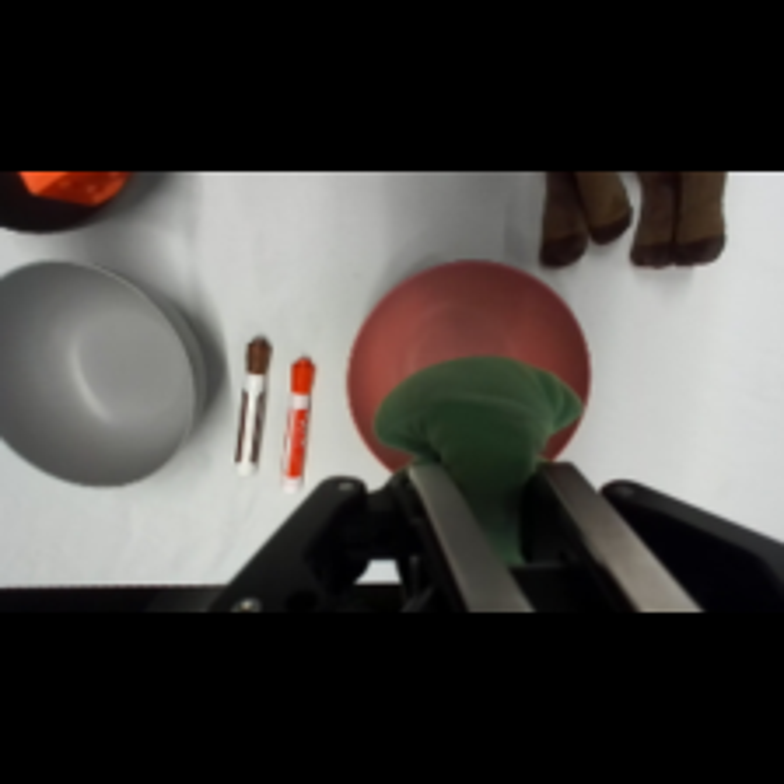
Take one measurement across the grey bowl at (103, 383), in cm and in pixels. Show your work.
True size ≈ 17.2 cm
Edges: (103, 271), (103, 484)
Apparent size = 484 - 271 = 213 px
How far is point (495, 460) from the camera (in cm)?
12.2
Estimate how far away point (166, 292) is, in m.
0.36
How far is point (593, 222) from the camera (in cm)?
30.6
